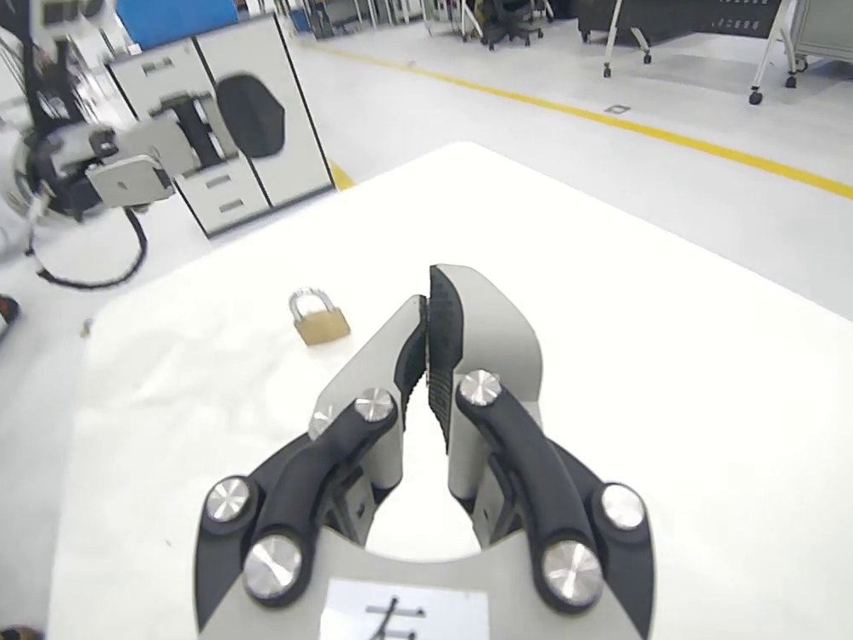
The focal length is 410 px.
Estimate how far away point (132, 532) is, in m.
0.28
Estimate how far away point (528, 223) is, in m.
0.44
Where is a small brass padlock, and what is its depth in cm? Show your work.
Pixel: (321, 327)
Endpoints: (295, 326), (334, 306)
Size in the image = √((334 − 295)² + (326 − 306)²) = 44 px
Actual size ≈ 4.3 cm
Distance from the camera = focal length × actual size / size in the image = 410 × 4.3 / 44 = 40.1 cm
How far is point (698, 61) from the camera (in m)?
2.75
